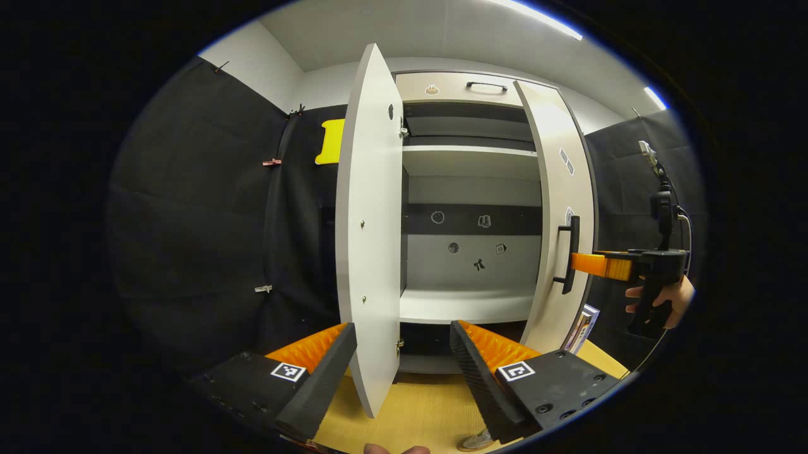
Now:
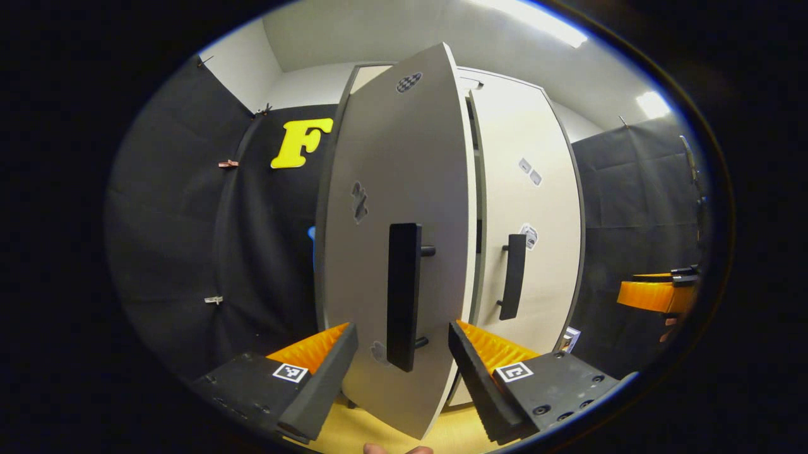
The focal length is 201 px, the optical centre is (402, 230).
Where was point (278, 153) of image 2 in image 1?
[320, 150]
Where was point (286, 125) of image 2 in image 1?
[324, 124]
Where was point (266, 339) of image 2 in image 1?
[312, 323]
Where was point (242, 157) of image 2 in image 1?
[284, 156]
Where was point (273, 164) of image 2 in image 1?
[316, 160]
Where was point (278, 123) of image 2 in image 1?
[316, 123]
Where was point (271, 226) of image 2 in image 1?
[319, 218]
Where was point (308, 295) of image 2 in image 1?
hidden
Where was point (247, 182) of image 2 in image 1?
[292, 178]
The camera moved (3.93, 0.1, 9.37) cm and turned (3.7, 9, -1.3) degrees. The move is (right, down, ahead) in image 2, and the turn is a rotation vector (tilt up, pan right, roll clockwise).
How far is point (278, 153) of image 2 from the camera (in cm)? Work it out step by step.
In image 1: (320, 150)
Lens distortion: too large to triangulate
Depth: about 75.6 cm
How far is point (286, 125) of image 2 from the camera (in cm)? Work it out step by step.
In image 1: (324, 124)
Lens distortion: too large to triangulate
Depth: about 76.7 cm
